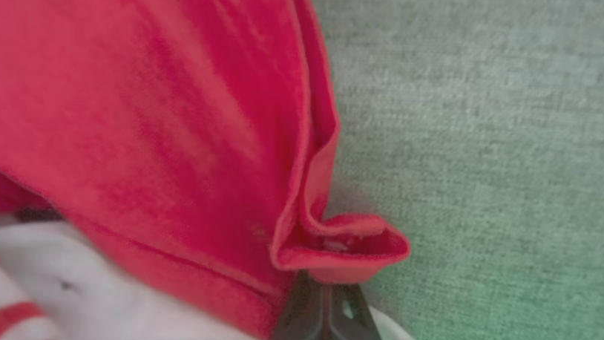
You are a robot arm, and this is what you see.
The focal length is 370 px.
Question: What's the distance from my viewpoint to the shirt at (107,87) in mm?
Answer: roughly 77 mm

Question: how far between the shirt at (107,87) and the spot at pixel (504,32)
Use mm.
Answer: roughly 79 mm

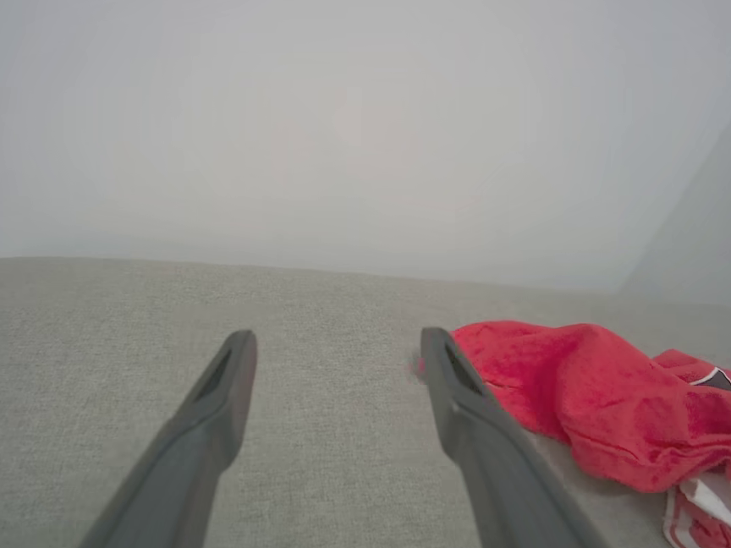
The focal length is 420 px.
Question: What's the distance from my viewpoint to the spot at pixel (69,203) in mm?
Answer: roughly 485 mm

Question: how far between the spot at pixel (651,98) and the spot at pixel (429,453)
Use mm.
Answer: roughly 607 mm

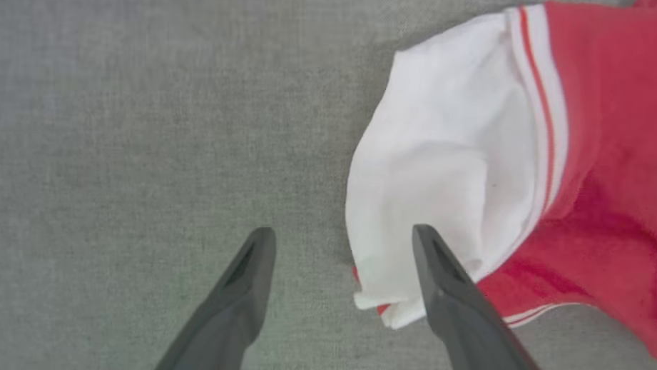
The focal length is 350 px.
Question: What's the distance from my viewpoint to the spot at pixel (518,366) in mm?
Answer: roughly 59 mm

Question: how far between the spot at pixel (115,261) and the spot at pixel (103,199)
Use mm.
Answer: roughly 27 mm

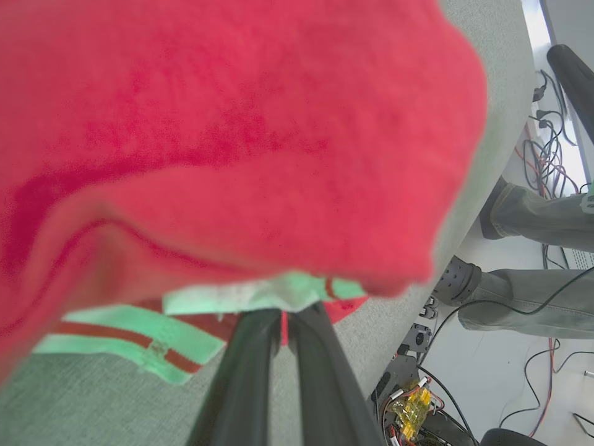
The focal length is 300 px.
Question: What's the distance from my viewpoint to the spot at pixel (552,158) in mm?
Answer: roughly 1206 mm

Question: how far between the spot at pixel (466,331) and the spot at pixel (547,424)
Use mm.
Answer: roughly 854 mm

